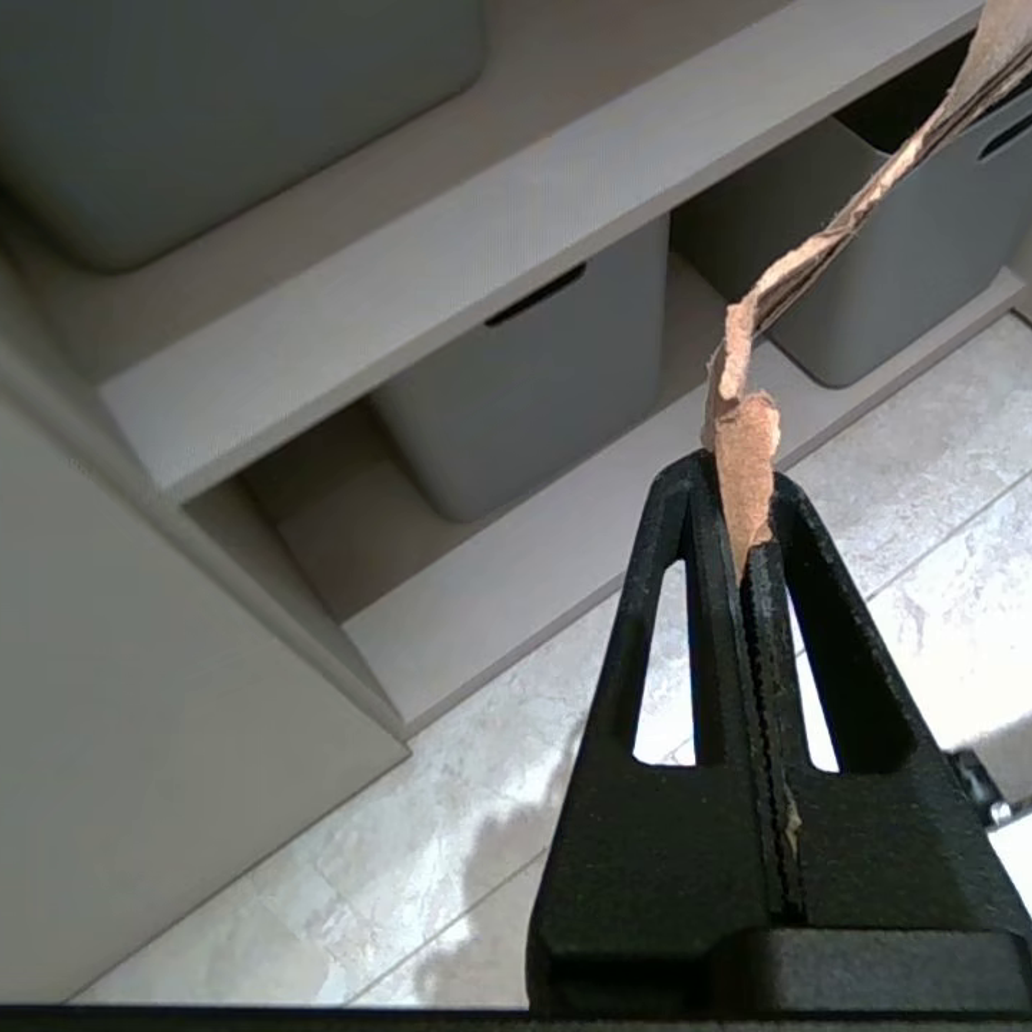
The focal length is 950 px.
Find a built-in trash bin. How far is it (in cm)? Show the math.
Position in the image: (506, 406)
Opposite edges: (409, 468), (663, 309)
Size in the image = sqrt((663 - 409)**2 + (468 - 309)**2) = 300 px
Actual size ~ 23.3 cm
Depth = focal length * actual size / size in the image = 950 * 23.3 / 300 = 73.8 cm
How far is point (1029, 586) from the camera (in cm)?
84.5
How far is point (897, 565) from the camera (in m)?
0.857
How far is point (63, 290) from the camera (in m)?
0.447
